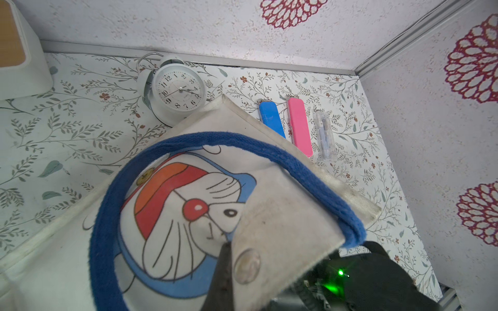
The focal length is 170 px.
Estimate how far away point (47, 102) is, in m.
0.297
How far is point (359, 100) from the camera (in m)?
0.603
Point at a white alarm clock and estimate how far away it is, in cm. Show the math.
Location: (170, 86)
Endpoints: (144, 102), (190, 68)
Size in the image = sqrt((190 - 144)**2 + (102 - 68)**2) = 57 px
Real size ~ 11.4 cm
Depth = focal length * real size / size in the image = 170 * 11.4 / 57 = 34.0 cm
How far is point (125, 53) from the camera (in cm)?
37.0
